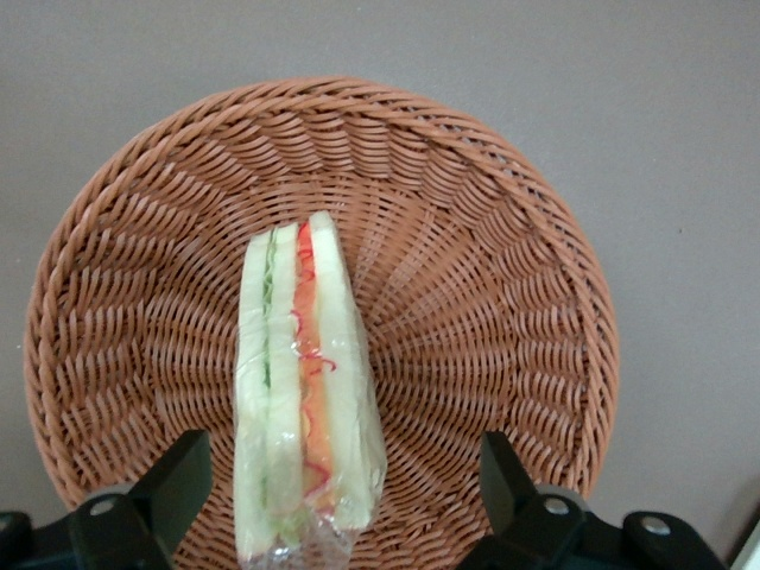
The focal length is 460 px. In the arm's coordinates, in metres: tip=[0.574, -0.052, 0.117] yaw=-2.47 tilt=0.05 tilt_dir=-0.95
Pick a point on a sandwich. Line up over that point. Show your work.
Sandwich: at (306, 392)
Going straight down, the gripper lands at: (350, 428)
Gap right in the picture ≈ -0.016 m
Gap up in the picture ≈ 0.012 m
Picture right, in the arm's axes = (cos(yaw), sin(yaw)) = (cos(-2.47), sin(-2.47)) = (-0.783, -0.622)
Picture up, in the arm's axes = (-sin(yaw), cos(yaw)) = (0.622, -0.783)
Move = gap right * picture right + gap up * picture up = -0.016 * (-0.783, -0.622) + 0.012 * (0.622, -0.783) = (0.020, 0.001) m
New position = tip + move = (0.574, -0.052) + (0.020, 0.001) = (0.594, -0.051) m
Distance to move = sqrt(0.020^2 + 0.001^2) = 0.02002 m
Already lined up (within 0.02 m)? 0.02002 >= 0.02, so no
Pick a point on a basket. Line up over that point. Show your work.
Basket: at (475, 238)
Going straight down, the gripper lands at: (350, 428)
Gap right in the picture ≈ 0.066 m
Gap up in the picture ≈ 0.070 m
Picture right, in the arm's axes = (cos(yaw), sin(yaw)) = (cos(-2.47), sin(-2.47)) = (-0.783, -0.622)
Picture up, in the arm's axes = (-sin(yaw), cos(yaw)) = (0.622, -0.783)
Move = gap right * picture right + gap up * picture up = 0.066 * (-0.783, -0.622) + 0.070 * (0.622, -0.783) = (-0.008, -0.096) m
New position = tip + move = (0.574, -0.052) + (-0.008, -0.096) = (0.566, -0.148) m
Distance to move = sqrt((-0.008)^2 + (-0.096)^2) = 0.096 m
Already lined up (within 0.02 m)? 0.096 >= 0.02, so no
